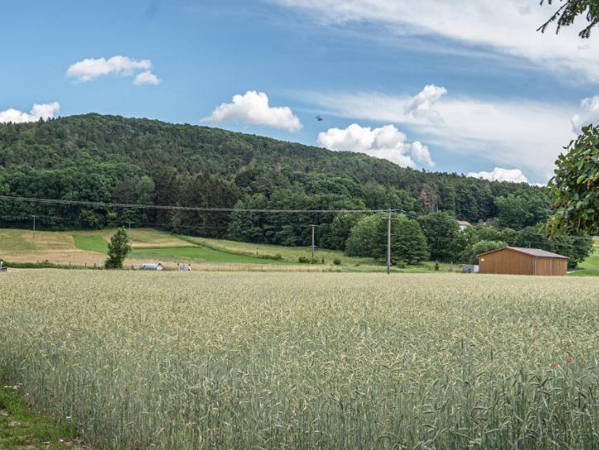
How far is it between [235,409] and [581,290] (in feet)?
81.9

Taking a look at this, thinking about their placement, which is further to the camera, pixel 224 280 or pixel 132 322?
pixel 224 280

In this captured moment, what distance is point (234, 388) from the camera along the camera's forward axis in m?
6.75

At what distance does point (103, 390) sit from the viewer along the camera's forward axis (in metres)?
8.47

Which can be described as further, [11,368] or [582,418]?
[11,368]

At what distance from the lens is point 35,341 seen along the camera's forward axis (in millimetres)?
11667

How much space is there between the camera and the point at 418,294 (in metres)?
23.4

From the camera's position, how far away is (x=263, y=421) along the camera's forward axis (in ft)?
19.1

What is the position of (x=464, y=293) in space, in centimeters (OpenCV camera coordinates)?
(674, 278, 2417)

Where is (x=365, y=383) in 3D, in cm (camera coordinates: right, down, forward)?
(69, 164, 621)

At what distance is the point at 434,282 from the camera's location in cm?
3846

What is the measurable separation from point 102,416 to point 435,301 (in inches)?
514

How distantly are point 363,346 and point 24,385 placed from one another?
633 centimetres

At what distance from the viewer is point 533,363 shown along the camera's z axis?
23.2 ft

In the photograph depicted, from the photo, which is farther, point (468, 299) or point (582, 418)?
point (468, 299)

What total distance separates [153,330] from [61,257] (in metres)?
68.0

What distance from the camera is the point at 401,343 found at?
895 cm

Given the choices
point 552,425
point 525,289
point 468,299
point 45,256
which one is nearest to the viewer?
point 552,425

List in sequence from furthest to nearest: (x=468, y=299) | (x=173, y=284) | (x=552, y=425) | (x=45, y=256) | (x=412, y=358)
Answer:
1. (x=45, y=256)
2. (x=173, y=284)
3. (x=468, y=299)
4. (x=412, y=358)
5. (x=552, y=425)

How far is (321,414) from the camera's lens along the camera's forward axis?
5562 millimetres

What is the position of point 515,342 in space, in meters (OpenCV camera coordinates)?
(3.10, 1.69, 8.45)

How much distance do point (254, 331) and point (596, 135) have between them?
22.9ft

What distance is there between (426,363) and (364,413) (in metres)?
1.63
